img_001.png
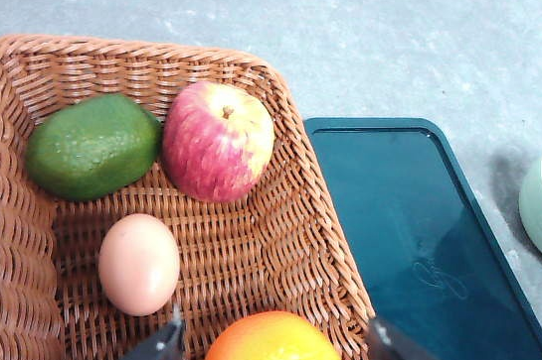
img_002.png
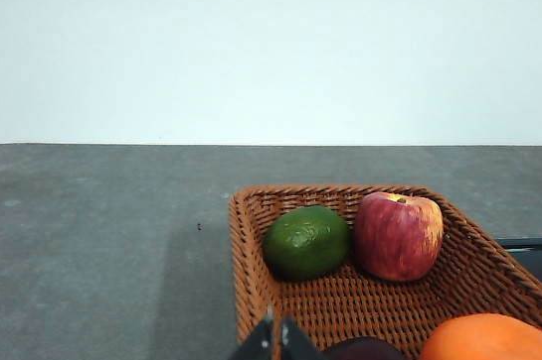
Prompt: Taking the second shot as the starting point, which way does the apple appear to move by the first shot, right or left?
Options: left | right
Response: left

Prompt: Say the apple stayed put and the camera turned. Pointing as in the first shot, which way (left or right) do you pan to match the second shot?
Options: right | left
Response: left

